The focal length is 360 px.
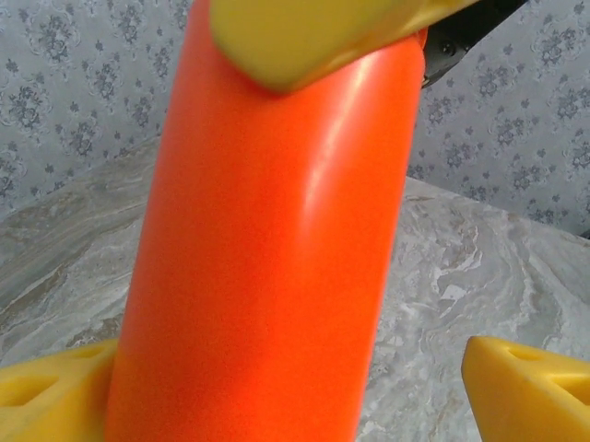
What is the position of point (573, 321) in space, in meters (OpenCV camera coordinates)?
(0.320, 0.117, 0.417)

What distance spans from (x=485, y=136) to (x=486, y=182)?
8.6 cm

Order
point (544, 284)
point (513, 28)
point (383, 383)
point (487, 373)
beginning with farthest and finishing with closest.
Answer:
point (513, 28) → point (544, 284) → point (383, 383) → point (487, 373)

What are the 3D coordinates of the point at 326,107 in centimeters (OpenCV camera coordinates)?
(0.4, -1.7, 5.5)

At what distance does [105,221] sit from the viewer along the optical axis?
1.418 feet

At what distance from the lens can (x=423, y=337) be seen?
371mm

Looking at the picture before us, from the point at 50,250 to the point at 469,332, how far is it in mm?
460

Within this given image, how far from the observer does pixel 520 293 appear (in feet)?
1.440

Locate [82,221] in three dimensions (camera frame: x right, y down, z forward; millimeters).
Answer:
(-258, 0, 426)

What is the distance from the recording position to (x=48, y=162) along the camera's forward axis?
464mm

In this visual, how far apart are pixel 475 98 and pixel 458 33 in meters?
0.523

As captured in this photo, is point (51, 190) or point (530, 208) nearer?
point (51, 190)

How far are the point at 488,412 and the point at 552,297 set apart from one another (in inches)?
17.93

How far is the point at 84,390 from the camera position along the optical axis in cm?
6.4

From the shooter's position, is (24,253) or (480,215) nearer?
(24,253)

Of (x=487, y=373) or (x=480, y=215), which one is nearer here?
(x=487, y=373)

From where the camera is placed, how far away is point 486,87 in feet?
1.820

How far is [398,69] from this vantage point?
2.37 inches

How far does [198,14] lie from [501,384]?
92mm

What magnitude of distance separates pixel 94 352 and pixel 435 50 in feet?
0.431

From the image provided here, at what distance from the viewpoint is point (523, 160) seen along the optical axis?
0.592 meters

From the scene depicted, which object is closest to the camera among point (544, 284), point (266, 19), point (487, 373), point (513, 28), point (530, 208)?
point (266, 19)

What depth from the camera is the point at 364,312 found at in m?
0.066
